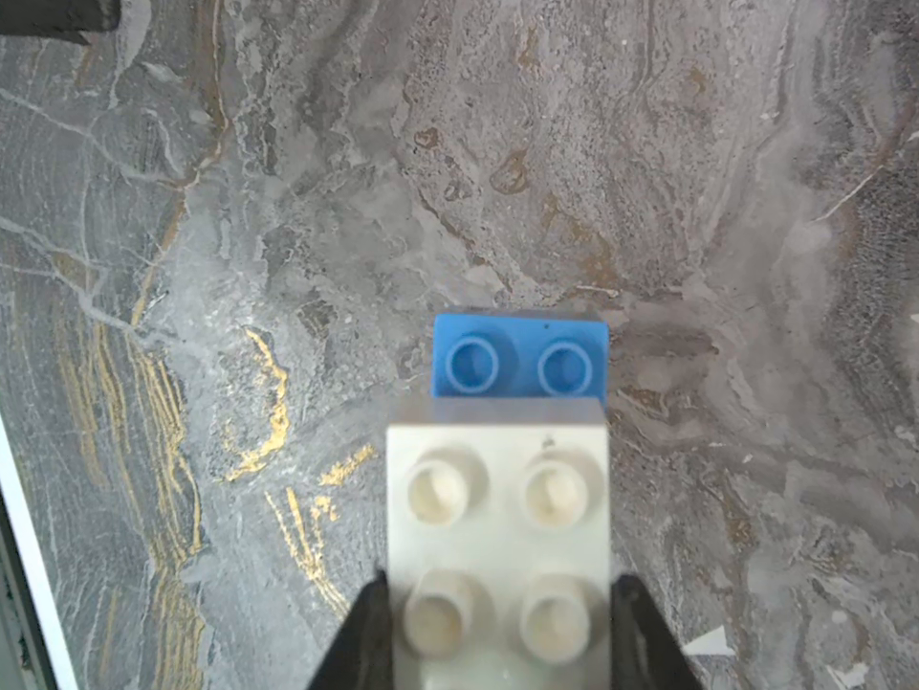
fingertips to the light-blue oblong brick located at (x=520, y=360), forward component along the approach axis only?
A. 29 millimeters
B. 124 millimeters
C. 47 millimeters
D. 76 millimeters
A
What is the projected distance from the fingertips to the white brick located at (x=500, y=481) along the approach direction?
6 millimeters
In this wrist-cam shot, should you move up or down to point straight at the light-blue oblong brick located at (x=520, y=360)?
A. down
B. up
B
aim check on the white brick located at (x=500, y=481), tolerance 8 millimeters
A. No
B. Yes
A
